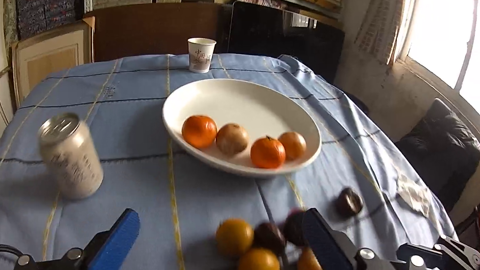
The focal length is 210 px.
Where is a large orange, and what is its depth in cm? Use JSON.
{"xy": [200, 129], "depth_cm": 25.6}
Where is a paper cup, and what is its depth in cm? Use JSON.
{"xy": [200, 47], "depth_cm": 45.3}
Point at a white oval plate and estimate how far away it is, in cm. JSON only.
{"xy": [263, 111], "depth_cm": 39.2}
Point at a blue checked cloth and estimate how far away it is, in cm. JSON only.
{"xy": [140, 91], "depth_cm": 40.3}
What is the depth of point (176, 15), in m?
1.04
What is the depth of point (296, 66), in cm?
62.4
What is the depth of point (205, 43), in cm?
49.1
